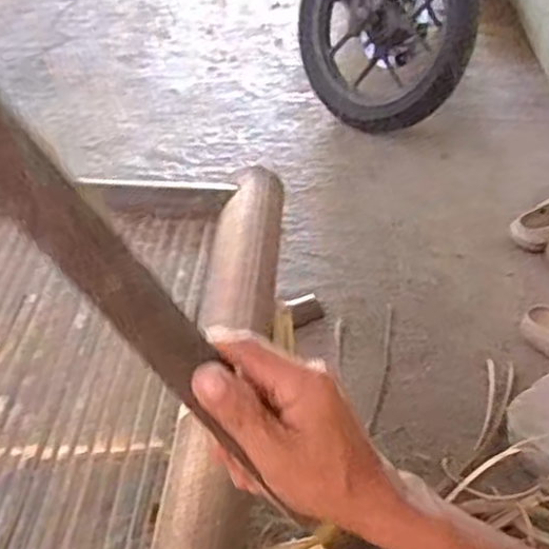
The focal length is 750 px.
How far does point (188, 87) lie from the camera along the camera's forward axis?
6.632 feet

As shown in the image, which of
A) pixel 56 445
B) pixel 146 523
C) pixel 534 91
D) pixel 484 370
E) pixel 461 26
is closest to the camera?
pixel 146 523

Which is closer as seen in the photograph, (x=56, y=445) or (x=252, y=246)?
(x=56, y=445)

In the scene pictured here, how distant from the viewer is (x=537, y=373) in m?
1.205

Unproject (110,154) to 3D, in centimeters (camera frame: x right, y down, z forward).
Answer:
(-34.9, -25.3, 181.5)

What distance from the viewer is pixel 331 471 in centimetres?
40.8

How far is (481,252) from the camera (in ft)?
4.833

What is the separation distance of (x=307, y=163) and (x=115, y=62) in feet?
2.138

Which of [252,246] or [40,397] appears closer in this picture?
[40,397]

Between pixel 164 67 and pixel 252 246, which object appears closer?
pixel 252 246

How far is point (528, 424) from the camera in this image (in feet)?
3.401

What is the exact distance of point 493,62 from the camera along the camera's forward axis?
6.581ft

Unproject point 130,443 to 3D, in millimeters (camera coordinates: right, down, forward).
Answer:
(-134, 160, 730)

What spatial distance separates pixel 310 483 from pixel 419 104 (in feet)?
4.848

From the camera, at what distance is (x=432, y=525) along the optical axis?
0.404m

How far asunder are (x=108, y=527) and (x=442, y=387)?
668mm

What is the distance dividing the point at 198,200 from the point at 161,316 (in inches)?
24.98

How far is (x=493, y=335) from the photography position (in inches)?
48.47

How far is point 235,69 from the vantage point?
208.8 centimetres

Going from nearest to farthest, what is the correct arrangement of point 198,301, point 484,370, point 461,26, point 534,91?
point 198,301 < point 484,370 < point 461,26 < point 534,91

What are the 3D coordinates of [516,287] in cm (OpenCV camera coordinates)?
(45.5, 2.1, 138.1)

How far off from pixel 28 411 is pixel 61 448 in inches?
2.46

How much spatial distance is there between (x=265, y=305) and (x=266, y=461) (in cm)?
48.4
